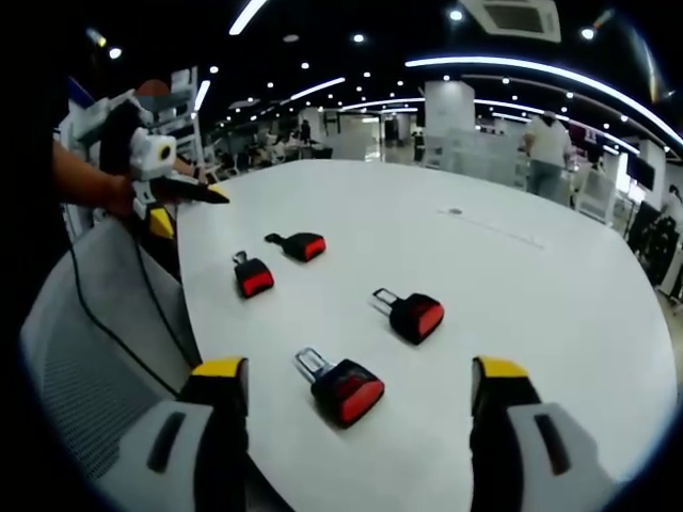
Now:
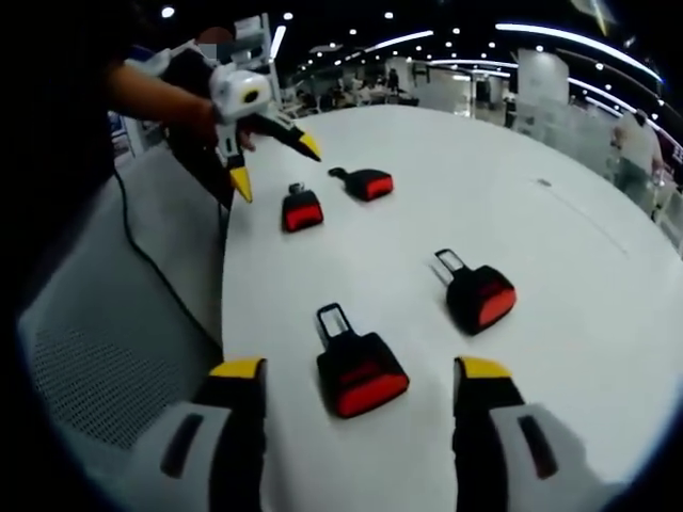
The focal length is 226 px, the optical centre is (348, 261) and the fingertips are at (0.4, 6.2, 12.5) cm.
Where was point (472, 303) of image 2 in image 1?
[411, 322]
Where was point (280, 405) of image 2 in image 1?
[292, 431]
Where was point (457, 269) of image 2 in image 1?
[393, 301]
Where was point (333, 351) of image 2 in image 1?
[321, 379]
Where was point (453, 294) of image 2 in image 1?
[394, 320]
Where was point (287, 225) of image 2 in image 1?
[244, 292]
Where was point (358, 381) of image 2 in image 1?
[349, 392]
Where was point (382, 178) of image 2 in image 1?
[316, 240]
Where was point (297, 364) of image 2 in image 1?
[294, 399]
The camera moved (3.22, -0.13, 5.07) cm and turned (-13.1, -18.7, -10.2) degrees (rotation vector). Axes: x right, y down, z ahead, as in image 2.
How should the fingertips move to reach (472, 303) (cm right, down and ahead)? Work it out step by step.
In image 1: (411, 322)
Lens distortion: too large to triangulate
Estimated depth ~ 14.6 cm
Right of the camera ~ 9.0 cm
Down from the camera ~ 3.0 cm
Offset = (right, down, depth) - fingertips = (9.0, 3.0, 14.6) - (0.4, 6.2, 12.5) = (8.6, -3.2, 2.1) cm
Between the fingers? no
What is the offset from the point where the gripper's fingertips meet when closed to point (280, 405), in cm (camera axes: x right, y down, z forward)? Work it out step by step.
In image 1: (292, 431)
Lens distortion: too large to triangulate
Estimated depth ~ 13.1 cm
Right of the camera ~ -4.9 cm
Down from the camera ~ 10.2 cm
Offset = (right, down, depth) - fingertips = (-4.9, 10.2, 13.1) - (0.4, 6.2, 12.5) = (-5.3, 4.0, 0.6) cm
Between the fingers? no
